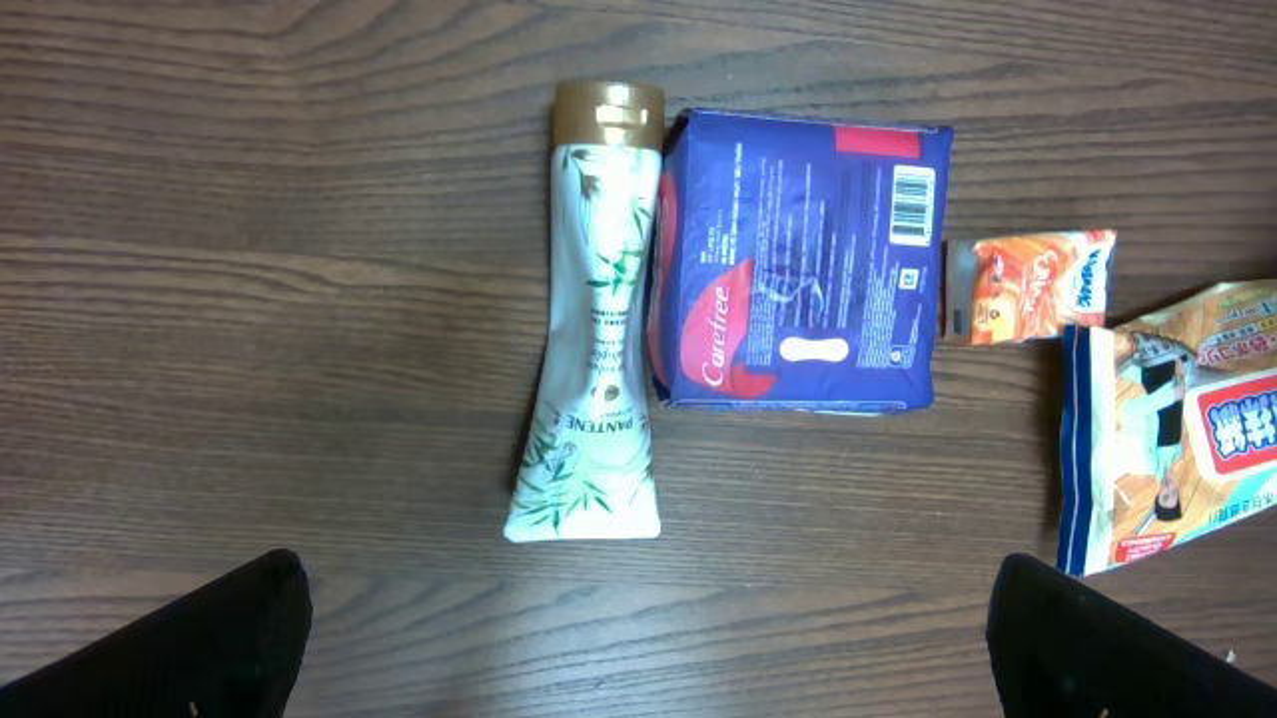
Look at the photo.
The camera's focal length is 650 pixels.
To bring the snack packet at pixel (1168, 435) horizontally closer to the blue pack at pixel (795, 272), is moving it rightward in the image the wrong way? yes
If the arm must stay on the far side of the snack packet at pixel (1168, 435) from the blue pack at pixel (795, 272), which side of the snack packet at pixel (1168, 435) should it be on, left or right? right
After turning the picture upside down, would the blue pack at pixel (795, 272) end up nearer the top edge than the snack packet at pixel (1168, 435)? no
